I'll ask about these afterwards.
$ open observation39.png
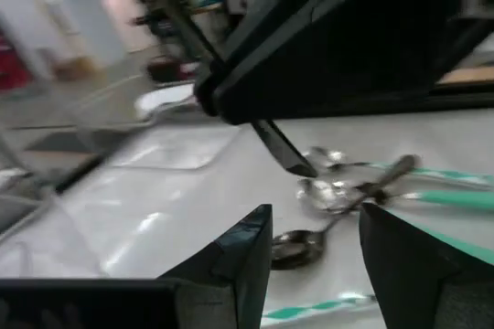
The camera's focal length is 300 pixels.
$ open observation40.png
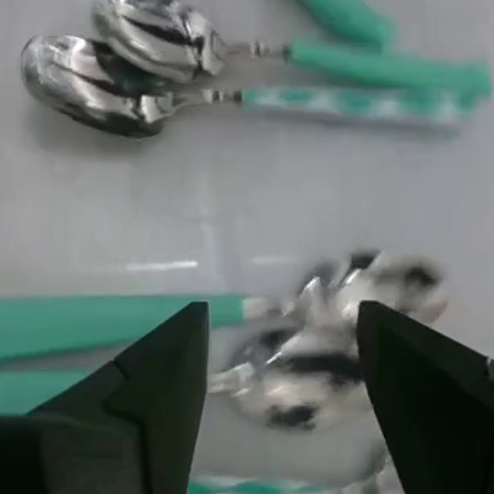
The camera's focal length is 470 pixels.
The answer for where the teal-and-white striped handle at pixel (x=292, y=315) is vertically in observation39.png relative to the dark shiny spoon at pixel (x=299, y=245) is down.
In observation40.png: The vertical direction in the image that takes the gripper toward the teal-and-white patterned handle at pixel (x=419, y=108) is up.
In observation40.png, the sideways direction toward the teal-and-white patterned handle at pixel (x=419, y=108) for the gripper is right.
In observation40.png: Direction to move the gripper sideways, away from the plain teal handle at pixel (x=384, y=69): left.
